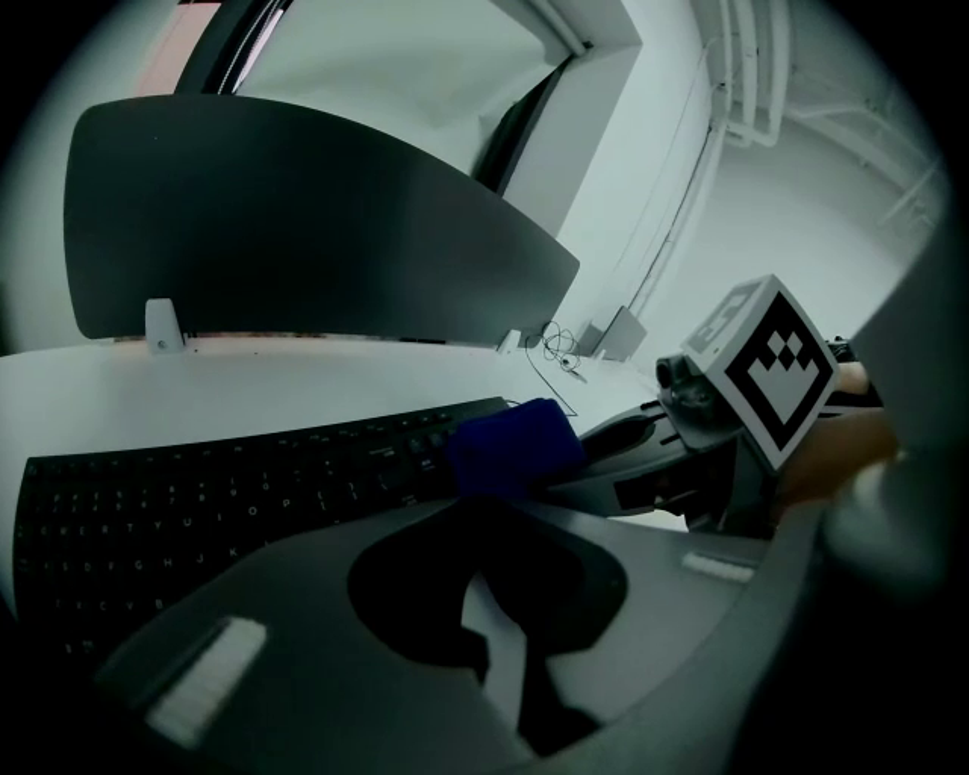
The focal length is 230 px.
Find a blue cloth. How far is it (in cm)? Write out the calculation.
Location: (523, 445)
Endpoints: (455, 472), (575, 433)
Span in pixels = √((575 - 455)² + (472 - 433)²) = 126 px
True span ≈ 8.5 cm
Distance from the camera = focal length × true span / span in pixels = 230 × 8.5 / 126 = 15.5 cm
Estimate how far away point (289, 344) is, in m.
0.232
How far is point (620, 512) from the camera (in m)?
0.110
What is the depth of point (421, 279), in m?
0.290
